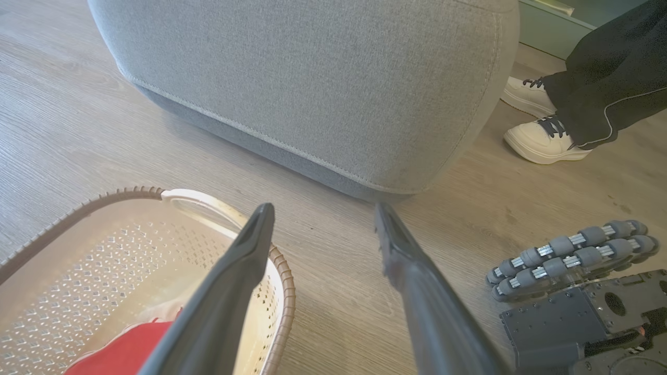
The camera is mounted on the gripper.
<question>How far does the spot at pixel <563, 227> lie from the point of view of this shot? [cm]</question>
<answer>53.9 cm</answer>
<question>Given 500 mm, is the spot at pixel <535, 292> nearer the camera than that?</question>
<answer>yes</answer>
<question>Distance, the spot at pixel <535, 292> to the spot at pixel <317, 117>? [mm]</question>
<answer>358 mm</answer>
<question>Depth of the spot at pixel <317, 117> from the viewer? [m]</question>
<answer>0.309 m</answer>
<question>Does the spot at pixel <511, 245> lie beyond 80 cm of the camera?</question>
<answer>no</answer>
